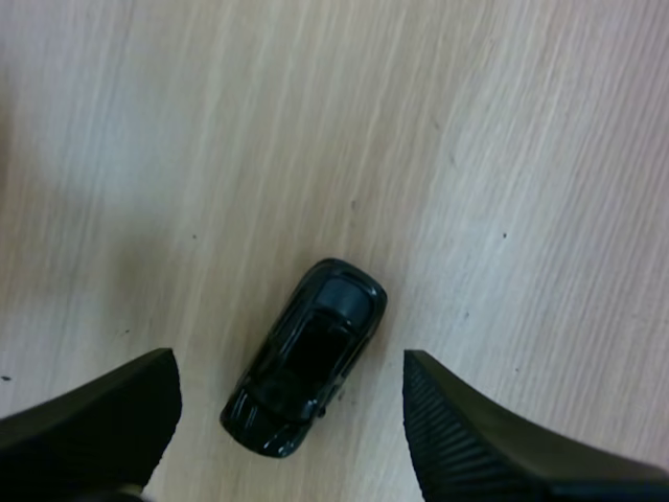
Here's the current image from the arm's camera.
- Which has the larger distance to the camera, the car at x=305, y=359 or the point at x=602, y=349?
- the point at x=602, y=349
- Which has the larger distance to the camera, the point at x=168, y=379 or the point at x=579, y=318?
- the point at x=579, y=318
- Work out how far the point at x=582, y=221 is from the camera's viewpoint. Round it. Say it as you would aloud.
- fourteen centimetres
- Distance of the car at x=305, y=359 relative to the point at x=602, y=349? Round it. Say it as you would aloud.
- eleven centimetres
